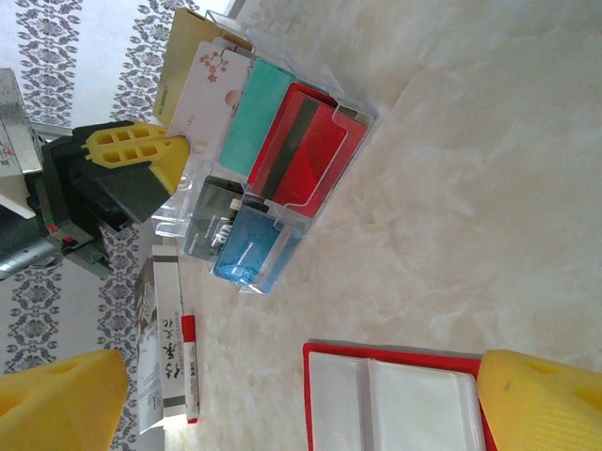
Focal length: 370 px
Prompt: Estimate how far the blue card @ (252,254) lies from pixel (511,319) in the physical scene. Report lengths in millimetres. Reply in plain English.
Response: The vector from pixel (511,319) to the blue card @ (252,254) has a length of 209 mm.

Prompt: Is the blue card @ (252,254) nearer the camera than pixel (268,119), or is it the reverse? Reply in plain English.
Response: In this photo, of the blue card @ (252,254) and pixel (268,119), the one closer to the camera is pixel (268,119).

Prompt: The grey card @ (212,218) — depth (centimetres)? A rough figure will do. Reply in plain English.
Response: From where the picture was taken, the grey card @ (212,218) is about 31 cm away.

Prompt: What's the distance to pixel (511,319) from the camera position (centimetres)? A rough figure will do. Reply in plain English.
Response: In this image, the depth of pixel (511,319) is roughly 17 cm.

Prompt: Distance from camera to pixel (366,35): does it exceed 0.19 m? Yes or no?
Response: Yes.

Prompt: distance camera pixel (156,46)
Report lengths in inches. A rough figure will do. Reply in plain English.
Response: The camera is separated from pixel (156,46) by 22 in.

